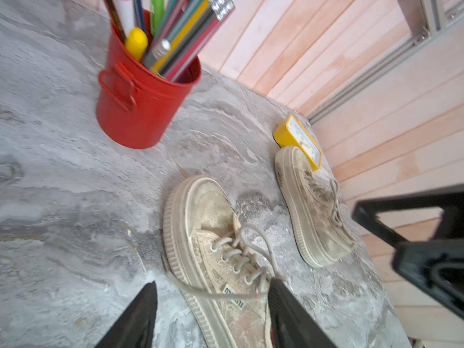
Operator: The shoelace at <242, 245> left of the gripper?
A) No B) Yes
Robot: A)
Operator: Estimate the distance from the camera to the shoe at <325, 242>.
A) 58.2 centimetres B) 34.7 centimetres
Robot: B)
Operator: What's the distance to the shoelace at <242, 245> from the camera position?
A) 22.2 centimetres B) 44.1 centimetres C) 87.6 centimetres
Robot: A)
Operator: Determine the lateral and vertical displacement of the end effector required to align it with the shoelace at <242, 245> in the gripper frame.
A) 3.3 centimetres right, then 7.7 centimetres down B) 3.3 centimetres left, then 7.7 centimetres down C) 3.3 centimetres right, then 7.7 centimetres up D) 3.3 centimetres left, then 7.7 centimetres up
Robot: A)
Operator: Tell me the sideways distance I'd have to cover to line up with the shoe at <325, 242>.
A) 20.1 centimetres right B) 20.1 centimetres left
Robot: A)
